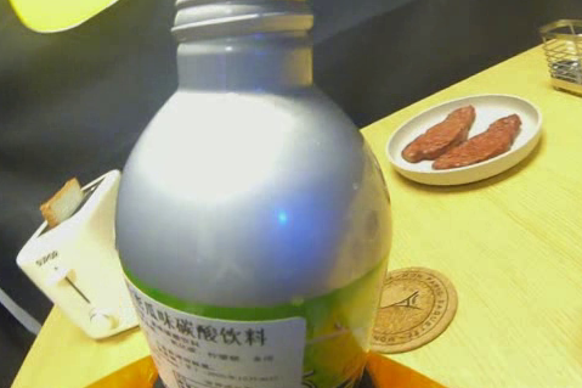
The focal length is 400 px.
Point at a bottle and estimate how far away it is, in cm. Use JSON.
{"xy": [252, 209], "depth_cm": 6.9}
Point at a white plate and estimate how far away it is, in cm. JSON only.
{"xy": [495, 106], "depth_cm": 50.1}
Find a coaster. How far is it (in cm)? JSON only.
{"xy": [419, 298], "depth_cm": 28.5}
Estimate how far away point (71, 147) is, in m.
0.66
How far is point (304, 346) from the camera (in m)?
0.08
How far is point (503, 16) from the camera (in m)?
0.65
